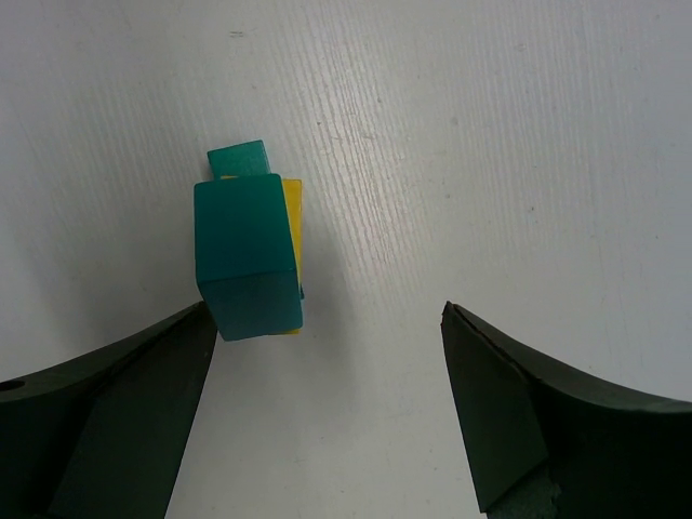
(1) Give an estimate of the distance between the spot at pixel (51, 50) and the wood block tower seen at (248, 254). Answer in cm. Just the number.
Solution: 17.0
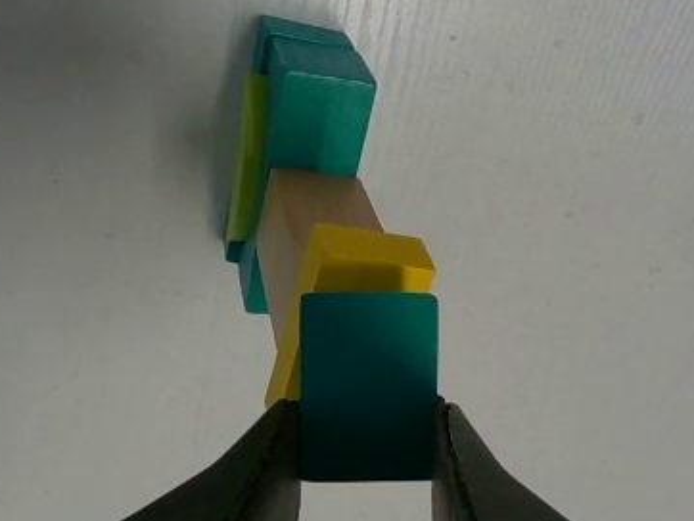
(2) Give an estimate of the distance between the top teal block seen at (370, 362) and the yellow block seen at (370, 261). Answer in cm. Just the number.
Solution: 2.1
